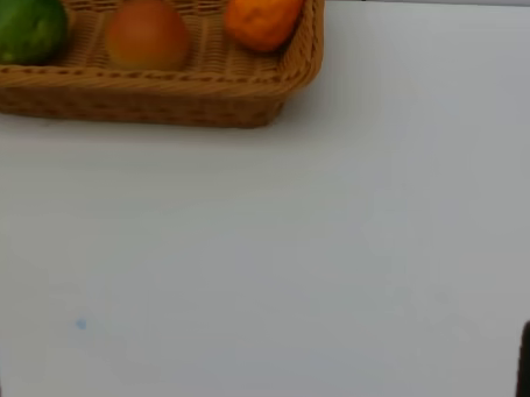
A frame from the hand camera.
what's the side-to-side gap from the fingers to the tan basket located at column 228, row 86 Left: 0.7 cm.
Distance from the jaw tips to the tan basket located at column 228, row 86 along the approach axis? 38.4 cm.
